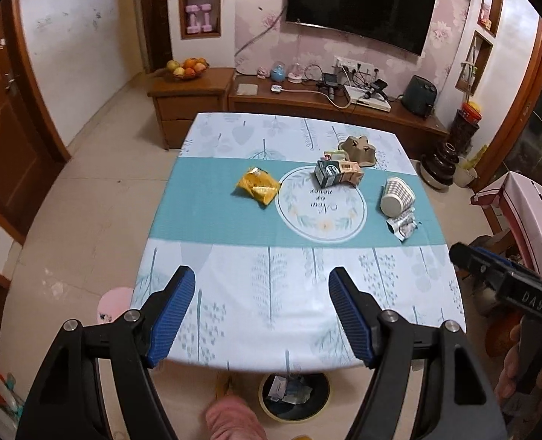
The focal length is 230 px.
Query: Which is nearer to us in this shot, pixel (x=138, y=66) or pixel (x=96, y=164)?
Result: pixel (x=96, y=164)
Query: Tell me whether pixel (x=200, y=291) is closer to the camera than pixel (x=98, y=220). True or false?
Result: true
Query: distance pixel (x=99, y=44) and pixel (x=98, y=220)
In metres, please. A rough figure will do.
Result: about 1.8 metres
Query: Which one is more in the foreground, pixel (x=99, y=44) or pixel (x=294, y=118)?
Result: pixel (x=294, y=118)
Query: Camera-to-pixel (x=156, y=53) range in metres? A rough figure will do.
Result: about 2.0 metres
